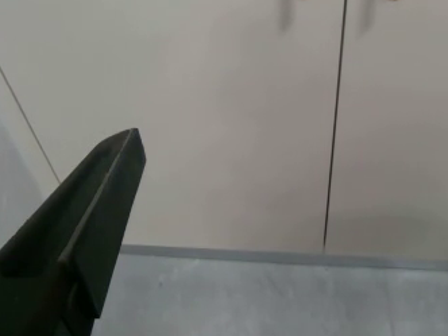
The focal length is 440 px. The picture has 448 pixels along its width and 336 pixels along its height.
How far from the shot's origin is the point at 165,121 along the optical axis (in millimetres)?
536

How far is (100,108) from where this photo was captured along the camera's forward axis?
0.537 metres

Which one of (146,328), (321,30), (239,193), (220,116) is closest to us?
(321,30)

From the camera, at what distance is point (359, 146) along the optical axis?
1.704ft

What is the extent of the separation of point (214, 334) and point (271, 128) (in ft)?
1.307

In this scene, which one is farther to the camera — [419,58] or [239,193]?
[239,193]

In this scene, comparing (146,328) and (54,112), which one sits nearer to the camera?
(54,112)

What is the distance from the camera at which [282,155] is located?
0.549m

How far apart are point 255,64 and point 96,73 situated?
0.177 metres

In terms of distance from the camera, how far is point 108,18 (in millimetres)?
451

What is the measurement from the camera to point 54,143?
59.2cm

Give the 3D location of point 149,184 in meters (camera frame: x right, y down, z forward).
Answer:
(-0.101, 0.022, 0.626)

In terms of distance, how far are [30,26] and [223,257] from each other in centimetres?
51.5

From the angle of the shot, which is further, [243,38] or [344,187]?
[344,187]

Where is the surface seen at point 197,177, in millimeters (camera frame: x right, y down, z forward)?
(-33, 12, 600)

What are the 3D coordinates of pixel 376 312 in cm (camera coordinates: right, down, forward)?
(26.2, 24.6, 72.8)

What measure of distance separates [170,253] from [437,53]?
23.52 inches

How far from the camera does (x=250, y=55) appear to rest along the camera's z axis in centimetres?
45.5

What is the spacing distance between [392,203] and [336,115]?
0.575 feet

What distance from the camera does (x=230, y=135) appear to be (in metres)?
0.538

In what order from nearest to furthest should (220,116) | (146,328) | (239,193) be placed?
(220,116)
(239,193)
(146,328)

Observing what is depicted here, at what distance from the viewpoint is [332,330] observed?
0.718m

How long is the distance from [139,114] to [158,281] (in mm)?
394
